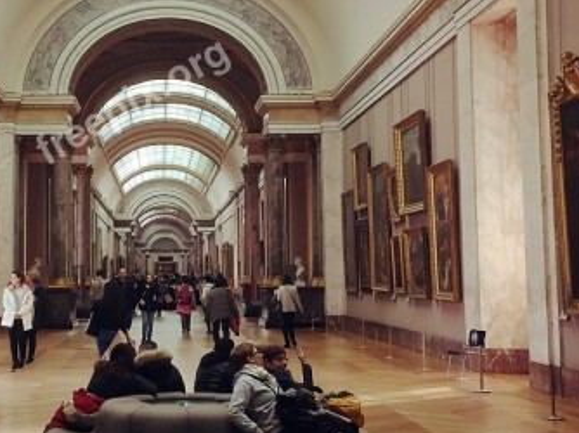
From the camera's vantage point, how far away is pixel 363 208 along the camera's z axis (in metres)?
24.6

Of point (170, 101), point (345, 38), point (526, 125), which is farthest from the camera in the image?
point (170, 101)

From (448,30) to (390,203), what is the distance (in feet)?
15.4

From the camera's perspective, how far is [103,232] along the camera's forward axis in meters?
66.8

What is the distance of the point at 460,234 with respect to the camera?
57.1 feet

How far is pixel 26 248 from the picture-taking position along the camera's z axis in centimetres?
2933

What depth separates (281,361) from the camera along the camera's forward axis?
7747mm

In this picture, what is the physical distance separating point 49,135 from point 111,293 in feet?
48.0

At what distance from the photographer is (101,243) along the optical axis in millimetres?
64283

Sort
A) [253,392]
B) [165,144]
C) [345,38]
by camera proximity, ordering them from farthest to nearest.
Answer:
[165,144], [345,38], [253,392]

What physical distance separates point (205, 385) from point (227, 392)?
0.63ft

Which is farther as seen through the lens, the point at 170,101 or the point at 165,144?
the point at 165,144

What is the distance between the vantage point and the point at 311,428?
285 inches

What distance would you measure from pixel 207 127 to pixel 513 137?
4107cm

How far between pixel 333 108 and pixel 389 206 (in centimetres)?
744

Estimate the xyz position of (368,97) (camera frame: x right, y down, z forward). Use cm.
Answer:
(184, -282, 2474)

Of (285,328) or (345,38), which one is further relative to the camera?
(345,38)

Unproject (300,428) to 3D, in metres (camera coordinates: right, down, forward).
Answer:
(0.07, 1.45, 7.25)

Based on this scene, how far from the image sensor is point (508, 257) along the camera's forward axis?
16413mm

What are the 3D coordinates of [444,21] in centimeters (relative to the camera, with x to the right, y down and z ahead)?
(266, -338, 1816)

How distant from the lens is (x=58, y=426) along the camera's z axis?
7741mm

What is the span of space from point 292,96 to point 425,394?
53.3 ft
